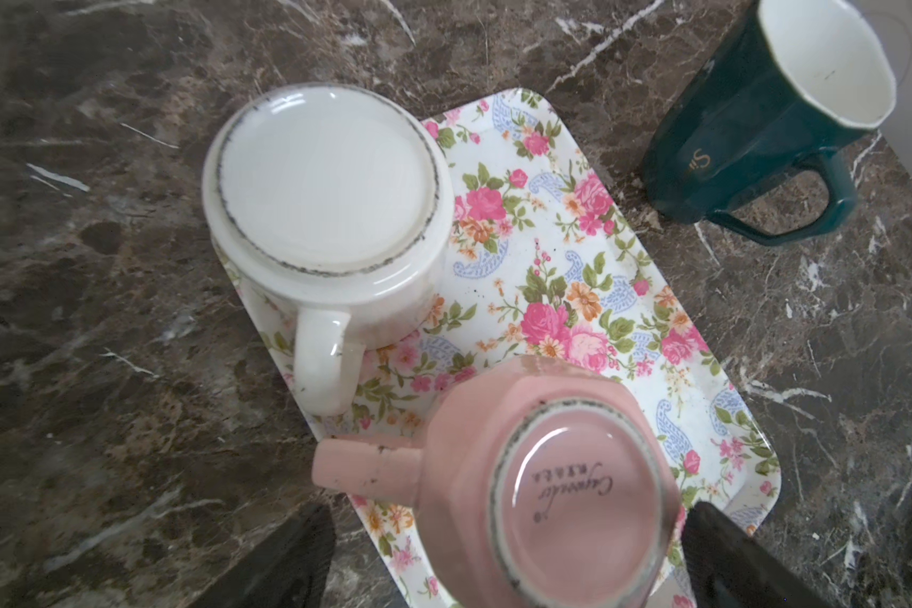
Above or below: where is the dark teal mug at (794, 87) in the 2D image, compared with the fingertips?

The dark teal mug at (794, 87) appears above the fingertips in the 2D image.

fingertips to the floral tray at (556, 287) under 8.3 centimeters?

No.

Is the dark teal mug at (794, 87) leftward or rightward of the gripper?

Right.

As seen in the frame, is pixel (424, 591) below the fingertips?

Yes.

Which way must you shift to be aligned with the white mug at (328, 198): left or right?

Left.

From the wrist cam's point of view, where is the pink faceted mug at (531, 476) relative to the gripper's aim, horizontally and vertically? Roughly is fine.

1 centimeter to the right; 2 centimeters up.

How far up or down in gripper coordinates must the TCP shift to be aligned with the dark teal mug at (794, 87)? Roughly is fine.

It's 10 centimeters up in the gripper's frame.

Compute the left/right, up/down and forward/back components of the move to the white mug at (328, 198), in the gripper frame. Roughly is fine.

Move the gripper 6 centimeters left, 7 centimeters up and 6 centimeters forward.

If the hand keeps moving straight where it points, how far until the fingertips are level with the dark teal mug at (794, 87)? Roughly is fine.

12 centimeters.

